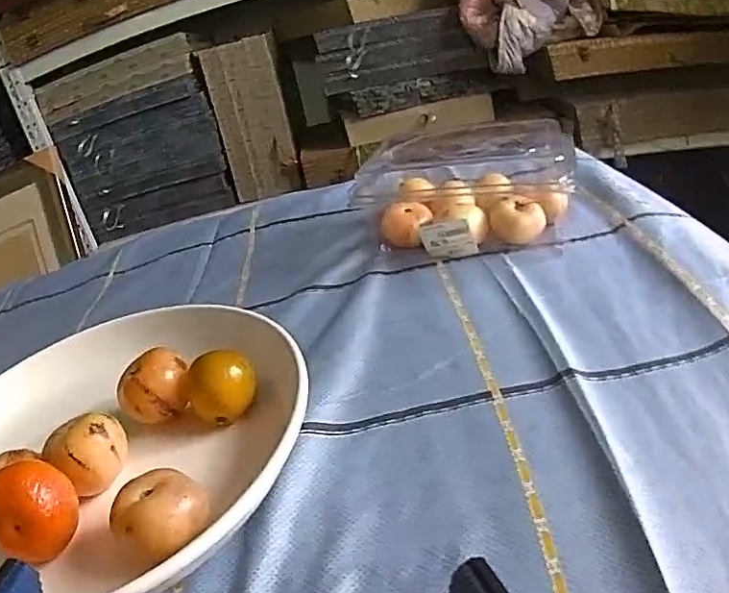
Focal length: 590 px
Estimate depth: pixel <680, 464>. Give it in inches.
Pixel <680, 464> sits about 8.9 in away.
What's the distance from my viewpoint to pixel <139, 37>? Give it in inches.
49.1 in from the camera.
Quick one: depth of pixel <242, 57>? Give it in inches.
It's 50.3 in away.
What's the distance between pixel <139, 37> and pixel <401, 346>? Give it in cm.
Somewhere around 123.4 cm.
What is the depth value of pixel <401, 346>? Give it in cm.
Somewhere near 35.0 cm.
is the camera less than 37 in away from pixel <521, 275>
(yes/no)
Yes
